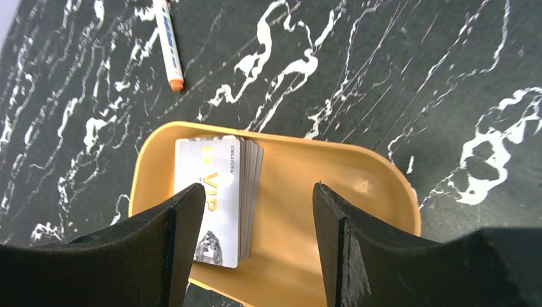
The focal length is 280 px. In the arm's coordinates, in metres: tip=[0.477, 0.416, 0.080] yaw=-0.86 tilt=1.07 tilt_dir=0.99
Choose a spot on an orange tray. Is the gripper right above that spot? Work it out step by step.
Orange tray: pixel (275, 279)
Where the gripper would land: (290, 190)
Offset right in the image ≈ -0.010 m
Offset up in the image ≈ -0.060 m
Image right, in the arm's axes = (cos(yaw), sin(yaw)) = (cos(-0.86), sin(-0.86)) = (0.652, -0.758)
Image up, in the arm's axes = (-sin(yaw), cos(yaw)) = (0.758, 0.652)
Move = offset right × image right + offset up × image up = -0.010 × (0.652, -0.758) + (-0.060) × (0.758, 0.652) = (-0.052, -0.032) m
New position = tip + move = (0.477, 0.416) + (-0.052, -0.032) = (0.425, 0.384) m
Distance to move = √((-0.052)² + (-0.032)²) = 0.061 m
Lined up (within 0.02 m)? 0.061 ≥ 0.02, so no
